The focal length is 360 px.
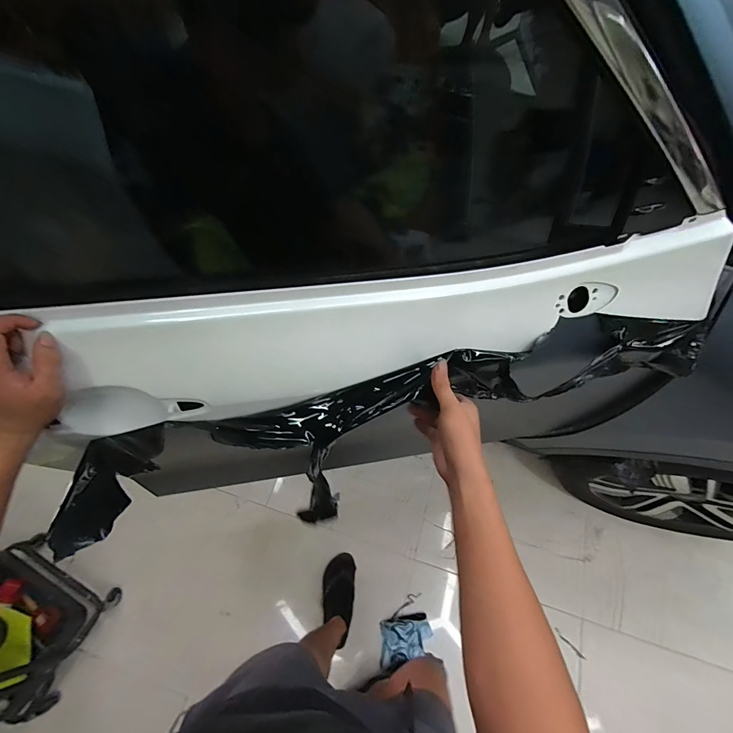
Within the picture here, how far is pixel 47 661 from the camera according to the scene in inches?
41.74

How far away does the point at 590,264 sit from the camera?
47.0 centimetres

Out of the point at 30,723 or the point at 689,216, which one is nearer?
the point at 689,216

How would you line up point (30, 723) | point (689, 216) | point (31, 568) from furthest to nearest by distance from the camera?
point (31, 568) > point (30, 723) > point (689, 216)

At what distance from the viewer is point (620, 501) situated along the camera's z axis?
1292mm

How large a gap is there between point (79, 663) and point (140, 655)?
187 millimetres

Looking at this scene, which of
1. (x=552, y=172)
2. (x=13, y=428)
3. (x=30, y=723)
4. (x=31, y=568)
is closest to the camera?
(x=13, y=428)

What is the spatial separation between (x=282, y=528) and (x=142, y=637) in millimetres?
575

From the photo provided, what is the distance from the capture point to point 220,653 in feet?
4.140

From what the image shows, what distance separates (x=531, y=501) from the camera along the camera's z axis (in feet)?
4.752

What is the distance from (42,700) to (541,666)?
1.613 metres

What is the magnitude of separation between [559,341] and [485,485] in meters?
0.260

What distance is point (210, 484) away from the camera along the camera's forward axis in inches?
34.79

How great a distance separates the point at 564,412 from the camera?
0.888m

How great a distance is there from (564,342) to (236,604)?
1449 mm

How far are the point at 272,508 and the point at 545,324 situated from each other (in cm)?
129.8

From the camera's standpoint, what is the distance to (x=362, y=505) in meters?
1.415

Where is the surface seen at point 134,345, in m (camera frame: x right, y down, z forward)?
(-0.265, -0.024, 0.410)

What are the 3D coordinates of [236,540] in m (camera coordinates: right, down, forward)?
(-0.515, 0.690, 1.422)

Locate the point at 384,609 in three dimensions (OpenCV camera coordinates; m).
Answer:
(0.065, 0.861, 1.276)

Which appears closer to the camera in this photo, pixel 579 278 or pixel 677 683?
pixel 579 278

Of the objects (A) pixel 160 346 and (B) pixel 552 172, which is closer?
(A) pixel 160 346

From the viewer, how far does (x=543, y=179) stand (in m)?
2.291
